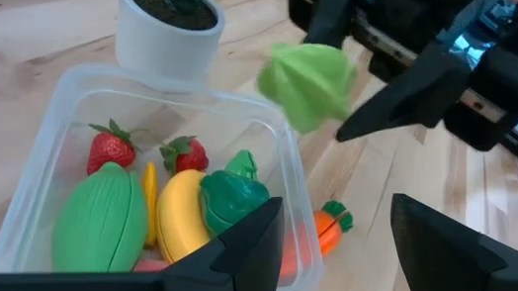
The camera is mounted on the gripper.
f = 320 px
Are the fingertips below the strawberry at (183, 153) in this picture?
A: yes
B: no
A
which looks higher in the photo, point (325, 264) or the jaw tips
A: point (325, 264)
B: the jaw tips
B
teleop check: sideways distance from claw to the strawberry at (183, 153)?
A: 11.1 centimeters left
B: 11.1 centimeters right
A
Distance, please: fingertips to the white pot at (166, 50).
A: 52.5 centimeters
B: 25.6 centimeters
B
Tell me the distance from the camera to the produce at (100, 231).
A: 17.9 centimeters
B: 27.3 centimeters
A
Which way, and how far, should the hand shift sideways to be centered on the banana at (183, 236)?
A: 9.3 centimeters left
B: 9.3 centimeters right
A
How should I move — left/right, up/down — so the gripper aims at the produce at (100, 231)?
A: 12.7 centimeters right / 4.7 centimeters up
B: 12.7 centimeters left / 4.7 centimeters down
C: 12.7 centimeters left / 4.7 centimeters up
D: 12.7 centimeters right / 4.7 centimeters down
B
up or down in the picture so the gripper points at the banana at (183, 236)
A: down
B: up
A
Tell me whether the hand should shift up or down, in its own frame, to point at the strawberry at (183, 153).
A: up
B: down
B
